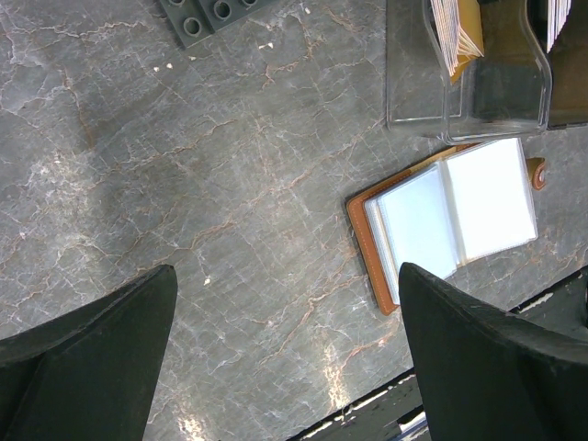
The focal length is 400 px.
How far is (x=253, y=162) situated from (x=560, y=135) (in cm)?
28.4

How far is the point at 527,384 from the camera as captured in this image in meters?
0.068

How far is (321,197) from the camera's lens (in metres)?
0.275

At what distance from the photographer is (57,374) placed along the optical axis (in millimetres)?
72

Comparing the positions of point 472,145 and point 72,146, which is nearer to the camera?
point 72,146

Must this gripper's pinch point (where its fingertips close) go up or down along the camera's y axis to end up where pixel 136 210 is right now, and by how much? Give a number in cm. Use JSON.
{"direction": "up", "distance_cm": 2.5}

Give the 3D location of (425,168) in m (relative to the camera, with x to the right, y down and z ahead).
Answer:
(0.097, -0.039, 0.295)

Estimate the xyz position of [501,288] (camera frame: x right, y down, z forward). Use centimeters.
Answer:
(19.5, 6.4, 37.4)

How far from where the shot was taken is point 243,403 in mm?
296

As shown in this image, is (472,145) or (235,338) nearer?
(235,338)

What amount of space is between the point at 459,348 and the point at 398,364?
27.4 cm

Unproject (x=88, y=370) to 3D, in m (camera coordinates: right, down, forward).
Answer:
(-0.043, 0.032, 0.083)

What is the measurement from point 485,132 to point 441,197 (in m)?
0.055

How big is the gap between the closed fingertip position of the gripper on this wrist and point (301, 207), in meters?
0.126

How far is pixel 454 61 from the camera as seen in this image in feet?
0.712

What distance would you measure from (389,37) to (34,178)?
23.1 cm

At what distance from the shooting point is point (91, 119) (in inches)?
8.29

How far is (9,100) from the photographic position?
19.5 centimetres

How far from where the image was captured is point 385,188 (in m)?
0.287

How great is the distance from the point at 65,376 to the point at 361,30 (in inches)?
9.91

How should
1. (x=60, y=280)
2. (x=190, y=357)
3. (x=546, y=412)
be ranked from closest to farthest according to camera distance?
(x=546, y=412), (x=60, y=280), (x=190, y=357)

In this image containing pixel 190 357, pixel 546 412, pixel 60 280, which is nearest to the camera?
pixel 546 412

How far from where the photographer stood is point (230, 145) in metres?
0.243

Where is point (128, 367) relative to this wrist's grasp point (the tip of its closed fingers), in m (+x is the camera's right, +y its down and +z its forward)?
(-0.040, 0.019, -0.047)

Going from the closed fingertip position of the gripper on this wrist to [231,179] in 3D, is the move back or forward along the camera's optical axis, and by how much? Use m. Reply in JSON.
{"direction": "forward", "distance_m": 0.099}

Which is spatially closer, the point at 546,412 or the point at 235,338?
the point at 546,412
